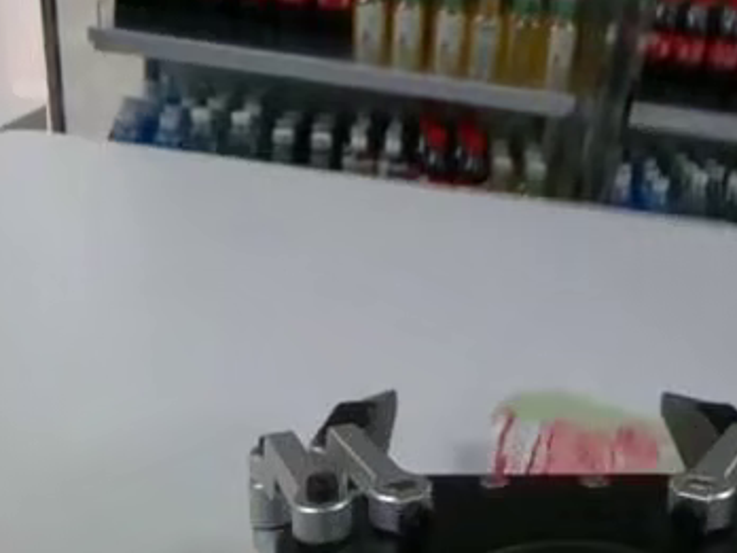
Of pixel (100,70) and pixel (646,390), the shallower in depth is pixel (646,390).
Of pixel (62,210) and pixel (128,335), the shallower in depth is pixel (128,335).
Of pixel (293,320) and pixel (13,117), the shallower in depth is pixel (293,320).
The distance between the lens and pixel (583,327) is 38.9 centimeters.
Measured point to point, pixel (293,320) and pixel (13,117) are 36.4 centimeters apart.
